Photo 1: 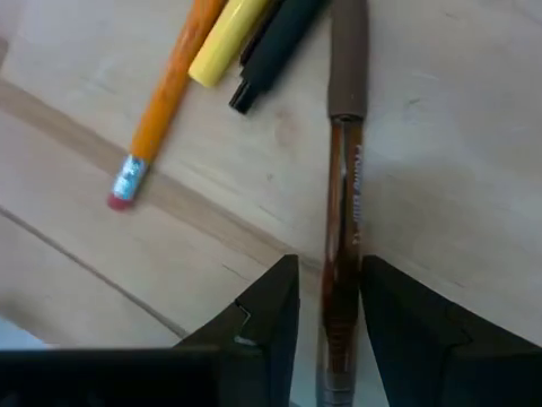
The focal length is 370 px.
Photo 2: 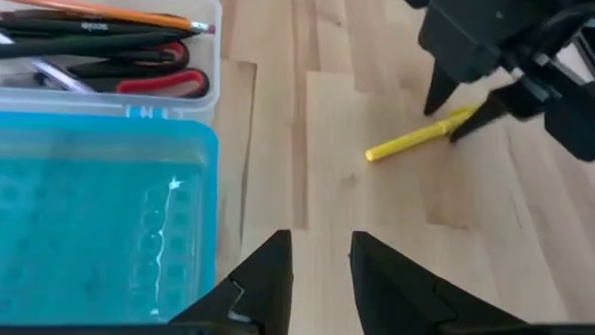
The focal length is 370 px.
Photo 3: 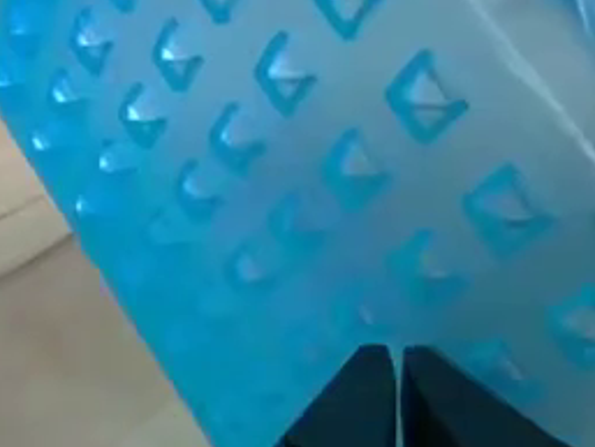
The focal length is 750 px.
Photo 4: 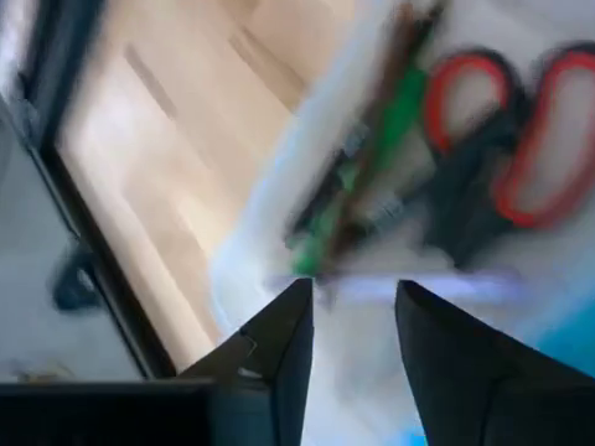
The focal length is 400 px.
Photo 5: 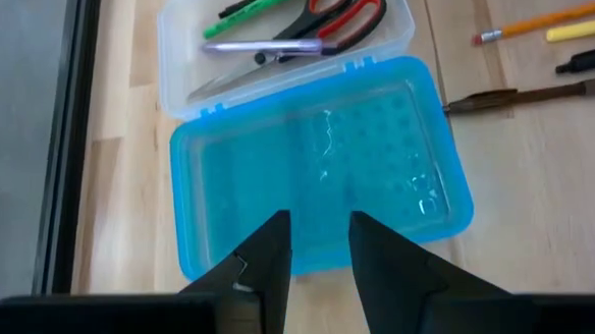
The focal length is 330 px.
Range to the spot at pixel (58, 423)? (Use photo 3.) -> 8.0 inches.
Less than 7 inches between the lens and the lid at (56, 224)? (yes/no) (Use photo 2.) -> No.
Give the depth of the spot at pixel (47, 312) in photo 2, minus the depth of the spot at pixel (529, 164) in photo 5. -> -1.8 inches.
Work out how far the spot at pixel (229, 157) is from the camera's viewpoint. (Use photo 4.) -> 11.0 inches.
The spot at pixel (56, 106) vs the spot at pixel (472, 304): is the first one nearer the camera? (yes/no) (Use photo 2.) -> No.
